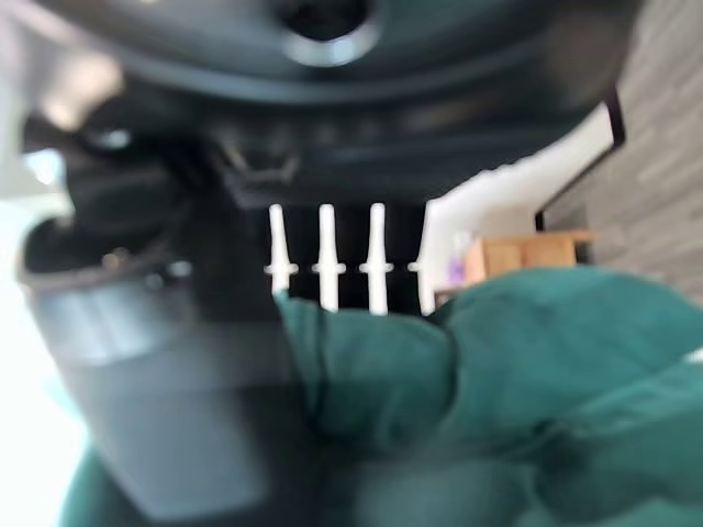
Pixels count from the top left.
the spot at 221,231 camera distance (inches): 2.6
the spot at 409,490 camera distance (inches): 3.1
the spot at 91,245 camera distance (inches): 2.4
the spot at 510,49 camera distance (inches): 2.0
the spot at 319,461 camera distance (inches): 3.3
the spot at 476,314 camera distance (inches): 3.7
